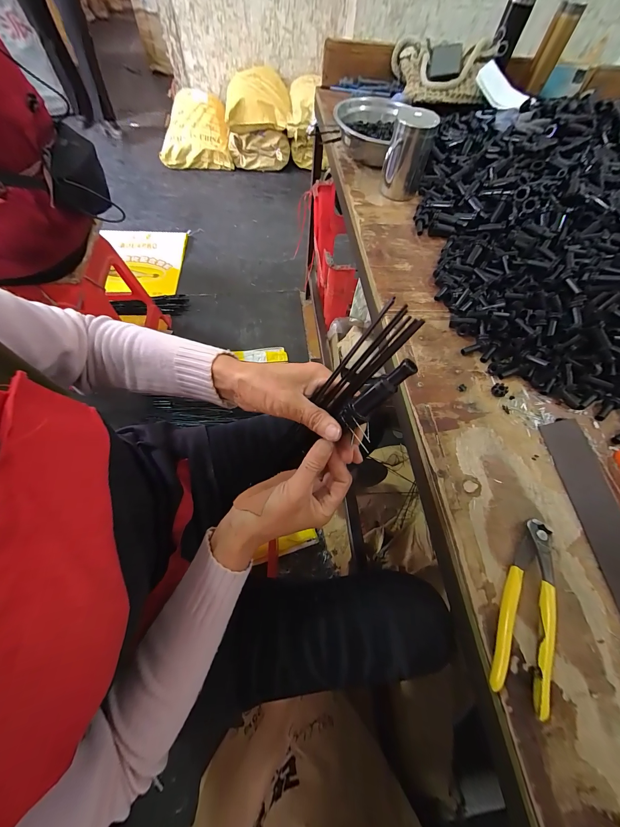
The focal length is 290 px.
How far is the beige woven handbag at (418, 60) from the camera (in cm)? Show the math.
Opposite edges: (391, 55), (493, 55)
Physical size parallel to the image plane: about 27.3 cm
Apparent size = 493 - 391 = 102 px
Depth = focal length * physical size / apparent size = 290 * 27.3 / 102 = 77.6 cm
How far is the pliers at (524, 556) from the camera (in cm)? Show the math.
Opposite edges: (551, 531), (535, 714)
Physical size parallel to the image plane: about 18.5 cm
Apparent size = sqrt((551 - 535)^2 + (714 - 531)^2) = 184 px
Depth = focal length * physical size / apparent size = 290 * 18.5 / 184 = 29.2 cm
